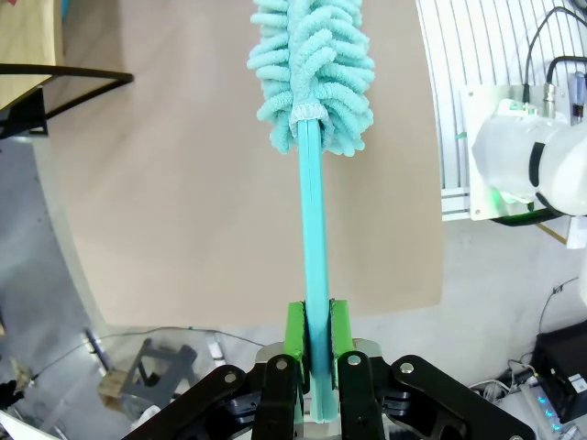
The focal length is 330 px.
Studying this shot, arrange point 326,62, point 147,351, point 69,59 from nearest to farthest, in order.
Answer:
point 326,62
point 69,59
point 147,351

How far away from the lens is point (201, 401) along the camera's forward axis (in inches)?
3.52

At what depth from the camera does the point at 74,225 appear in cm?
49.0

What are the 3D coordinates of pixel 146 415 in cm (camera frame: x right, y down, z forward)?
(-72.3, 90.4, 129.6)

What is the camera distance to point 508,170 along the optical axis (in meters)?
0.424

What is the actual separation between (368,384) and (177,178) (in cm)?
41.6

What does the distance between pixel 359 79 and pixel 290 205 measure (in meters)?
0.309

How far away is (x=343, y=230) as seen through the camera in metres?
0.444

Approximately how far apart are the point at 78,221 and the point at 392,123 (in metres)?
0.516

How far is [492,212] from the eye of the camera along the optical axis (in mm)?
536

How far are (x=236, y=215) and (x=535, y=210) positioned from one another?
47.0 cm

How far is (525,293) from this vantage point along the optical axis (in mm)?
1331

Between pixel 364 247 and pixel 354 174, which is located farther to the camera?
pixel 364 247

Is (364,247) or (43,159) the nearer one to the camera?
(364,247)

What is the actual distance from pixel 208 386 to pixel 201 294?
42.5cm

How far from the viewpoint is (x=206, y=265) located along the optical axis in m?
0.482

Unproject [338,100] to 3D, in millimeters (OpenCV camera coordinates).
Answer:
(17, -53, 133)

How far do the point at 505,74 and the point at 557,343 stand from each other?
1595mm

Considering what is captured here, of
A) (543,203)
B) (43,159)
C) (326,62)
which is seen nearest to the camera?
(326,62)

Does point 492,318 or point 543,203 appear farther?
point 492,318

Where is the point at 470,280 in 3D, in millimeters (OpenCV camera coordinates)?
(766, 244, 1340)

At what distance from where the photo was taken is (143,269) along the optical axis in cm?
49.7

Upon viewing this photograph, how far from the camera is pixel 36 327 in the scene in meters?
1.843
